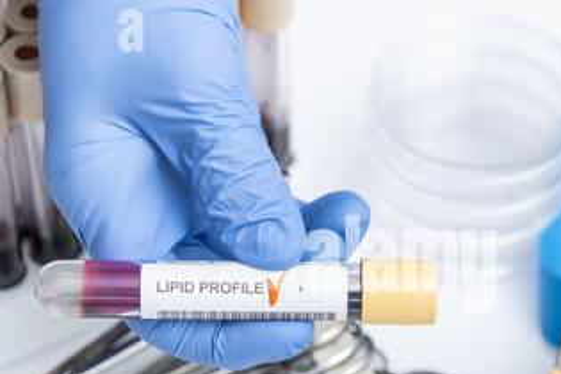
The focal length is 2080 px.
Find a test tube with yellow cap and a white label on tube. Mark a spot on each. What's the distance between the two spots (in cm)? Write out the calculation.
Test tube with yellow cap: at (241, 291), depth ≈ 50.3 cm
White label on tube: at (243, 292), depth ≈ 50.3 cm
Difference across the image ≈ 0.1 cm
Depth difference = 50.3 - 50.3 = 0.0 cm
Total distance = √(difference across the image² + depth difference²) = √(0.1² + 0.0²) = 0.1 cm
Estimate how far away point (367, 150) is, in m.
0.659
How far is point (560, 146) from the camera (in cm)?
63.7
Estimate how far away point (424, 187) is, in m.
0.640
